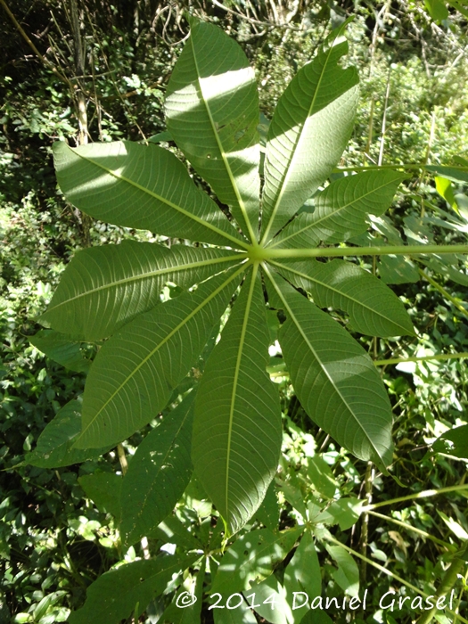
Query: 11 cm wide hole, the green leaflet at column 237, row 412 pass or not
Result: Yep
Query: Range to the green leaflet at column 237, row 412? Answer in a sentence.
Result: From the viewpoint of this photo, the green leaflet at column 237, row 412 is 47.5 cm away.
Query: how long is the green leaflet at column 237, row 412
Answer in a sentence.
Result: Measured end to end, the green leaflet at column 237, row 412 is approximately 21.0 cm.
